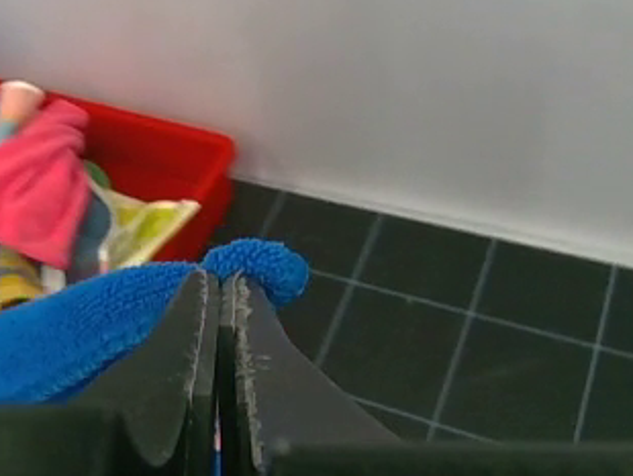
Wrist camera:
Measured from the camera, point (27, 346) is 158 millimetres away.
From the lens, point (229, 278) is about 137 millimetres away.
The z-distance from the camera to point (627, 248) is 729 millimetres.
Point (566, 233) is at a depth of 744 millimetres.
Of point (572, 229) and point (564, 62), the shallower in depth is point (564, 62).
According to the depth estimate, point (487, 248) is 756 millimetres from the camera.
